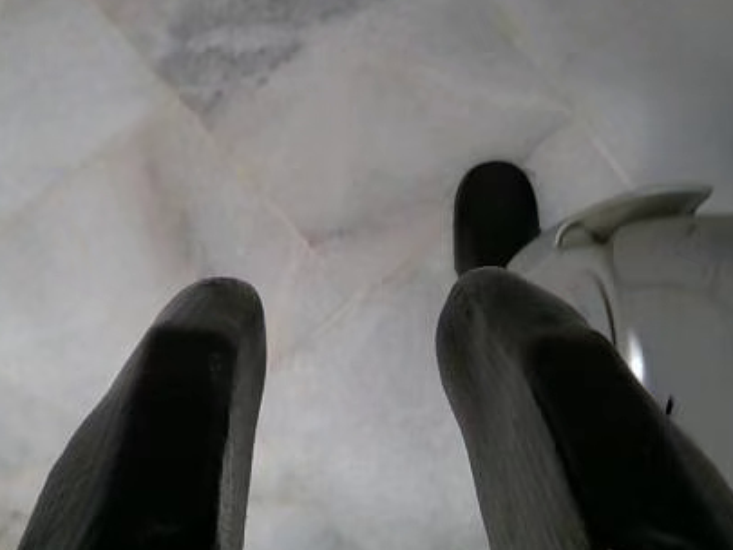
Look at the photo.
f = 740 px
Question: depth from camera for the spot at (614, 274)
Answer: Measured from the camera, the spot at (614, 274) is 0.256 m away.

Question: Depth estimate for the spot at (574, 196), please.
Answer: From the viewpoint of this photo, the spot at (574, 196) is 0.662 m away.

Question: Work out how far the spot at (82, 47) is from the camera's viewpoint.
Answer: The camera sees the spot at (82, 47) at a depth of 0.684 m.

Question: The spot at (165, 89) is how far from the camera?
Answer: The range from the camera to the spot at (165, 89) is 0.680 m.

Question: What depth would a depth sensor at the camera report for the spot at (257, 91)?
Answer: Looking through the camera, the spot at (257, 91) is about 0.673 m away.

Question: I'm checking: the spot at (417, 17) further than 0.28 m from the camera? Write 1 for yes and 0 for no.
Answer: 1

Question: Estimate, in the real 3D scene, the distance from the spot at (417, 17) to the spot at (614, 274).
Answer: The straight-line distance between the spot at (417, 17) and the spot at (614, 274) is 0.463 m.

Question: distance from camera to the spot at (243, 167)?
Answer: The estimated depth of the spot at (243, 167) from the camera is 0.681 m.

